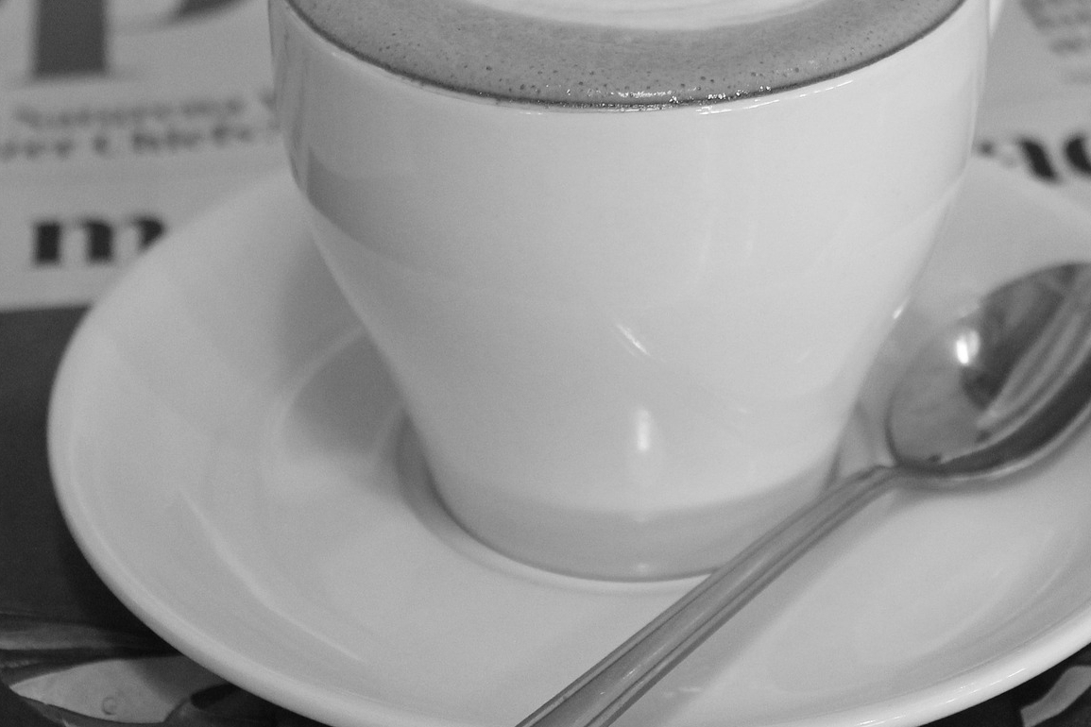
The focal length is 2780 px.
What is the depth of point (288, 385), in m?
0.432
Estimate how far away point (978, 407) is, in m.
0.408
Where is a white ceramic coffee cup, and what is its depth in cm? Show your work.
Location: (634, 278)
Edges: (367, 328), (939, 225)
Apparent size = sqrt((939 - 367)^2 + (328 - 225)^2) = 581 px
Actual size ≈ 7.4 cm
Distance = focal length * actual size / apparent size = 2780 * 7.4 / 581 = 35.4 cm
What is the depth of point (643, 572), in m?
0.390
